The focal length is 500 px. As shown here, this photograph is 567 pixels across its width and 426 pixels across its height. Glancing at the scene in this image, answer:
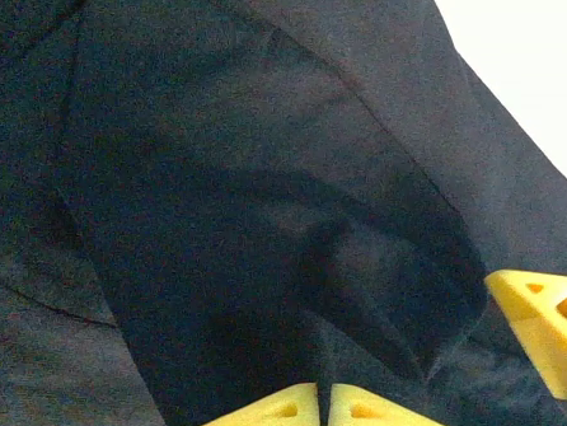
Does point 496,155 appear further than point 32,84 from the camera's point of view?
Yes

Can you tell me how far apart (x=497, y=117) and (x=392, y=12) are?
0.360ft

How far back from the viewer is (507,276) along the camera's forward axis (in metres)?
0.171

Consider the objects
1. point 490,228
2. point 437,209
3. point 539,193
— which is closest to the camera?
point 437,209

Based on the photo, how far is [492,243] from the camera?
0.275 meters

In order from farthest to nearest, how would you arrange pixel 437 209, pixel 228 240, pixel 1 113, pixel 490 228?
1. pixel 490 228
2. pixel 437 209
3. pixel 228 240
4. pixel 1 113

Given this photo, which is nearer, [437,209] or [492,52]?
[437,209]

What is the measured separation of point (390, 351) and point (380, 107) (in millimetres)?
104

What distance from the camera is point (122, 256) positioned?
0.155 m

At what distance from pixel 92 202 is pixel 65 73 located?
0.040 meters

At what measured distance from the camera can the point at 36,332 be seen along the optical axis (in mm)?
152

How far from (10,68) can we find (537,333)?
7.43 inches

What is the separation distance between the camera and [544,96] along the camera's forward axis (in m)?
0.338

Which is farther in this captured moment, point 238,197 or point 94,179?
point 238,197

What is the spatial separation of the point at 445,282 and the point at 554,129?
0.192 meters

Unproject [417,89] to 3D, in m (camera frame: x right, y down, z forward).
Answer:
(0.062, -0.056, 0.225)

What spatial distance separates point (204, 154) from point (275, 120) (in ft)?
0.106

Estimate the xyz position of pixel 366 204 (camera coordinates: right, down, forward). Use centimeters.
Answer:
(3.7, -0.4, 21.6)

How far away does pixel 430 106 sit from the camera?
23.0 cm

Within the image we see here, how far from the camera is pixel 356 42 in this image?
20.2cm

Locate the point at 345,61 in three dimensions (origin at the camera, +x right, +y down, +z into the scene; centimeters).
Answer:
(2.5, -6.1, 19.9)

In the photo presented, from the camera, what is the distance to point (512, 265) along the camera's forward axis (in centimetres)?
29.5

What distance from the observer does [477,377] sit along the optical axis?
0.889 feet
